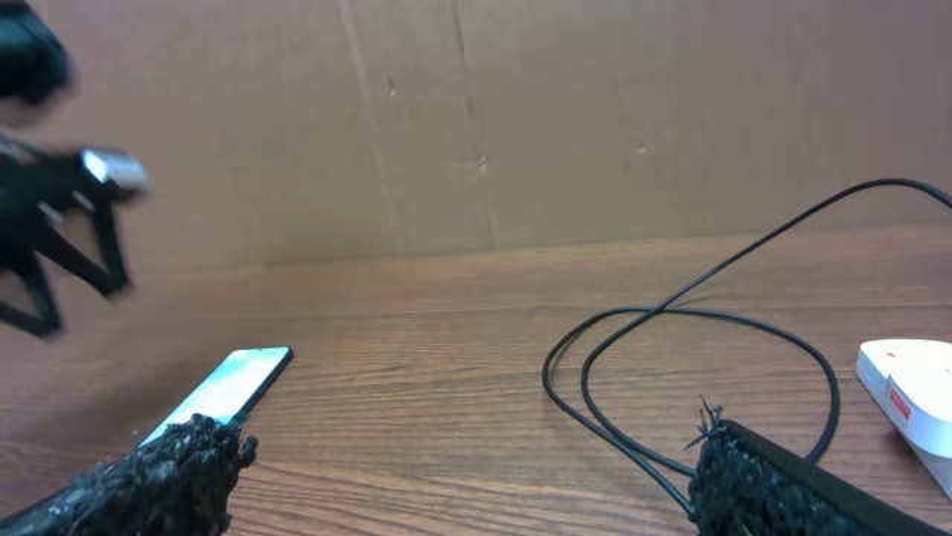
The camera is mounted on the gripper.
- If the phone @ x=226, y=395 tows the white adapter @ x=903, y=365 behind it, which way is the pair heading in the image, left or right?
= left
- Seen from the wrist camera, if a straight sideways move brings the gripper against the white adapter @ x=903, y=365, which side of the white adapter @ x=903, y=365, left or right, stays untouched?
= right
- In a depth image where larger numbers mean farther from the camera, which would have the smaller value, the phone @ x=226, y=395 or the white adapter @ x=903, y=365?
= the white adapter
